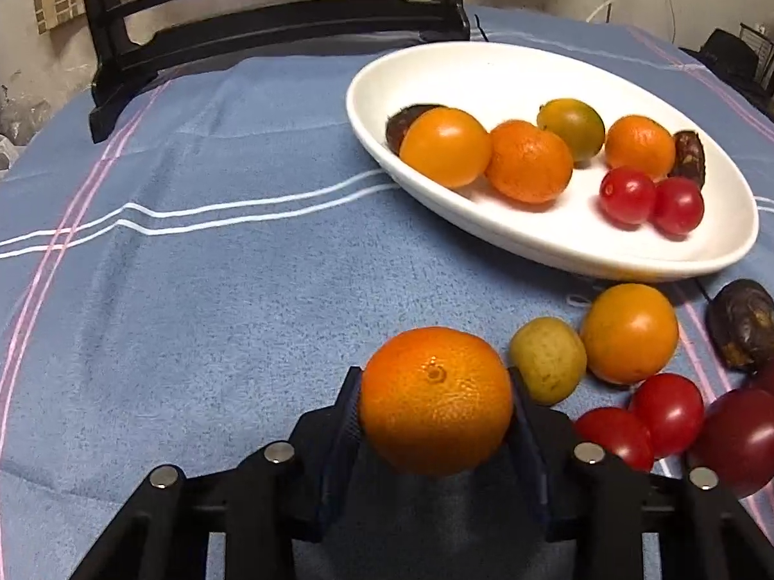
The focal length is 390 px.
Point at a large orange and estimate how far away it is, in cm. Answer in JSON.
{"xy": [436, 396], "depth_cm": 9.3}
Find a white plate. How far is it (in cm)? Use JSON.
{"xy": [497, 83], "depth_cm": 27.3}
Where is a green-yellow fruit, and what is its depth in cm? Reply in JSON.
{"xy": [547, 349], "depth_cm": 11.9}
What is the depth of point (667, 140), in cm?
19.2
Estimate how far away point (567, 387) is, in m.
0.119
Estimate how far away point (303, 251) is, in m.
0.164
